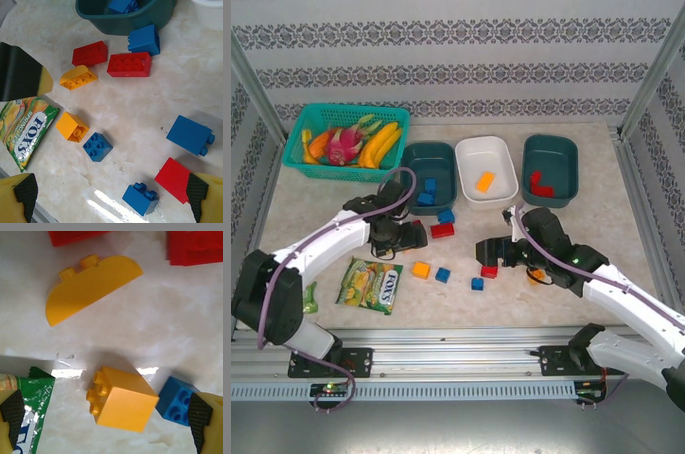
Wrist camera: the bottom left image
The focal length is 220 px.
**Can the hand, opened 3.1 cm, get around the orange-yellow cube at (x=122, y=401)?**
No

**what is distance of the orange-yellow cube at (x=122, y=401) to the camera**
15.2 cm

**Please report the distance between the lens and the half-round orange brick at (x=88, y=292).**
12.6 cm

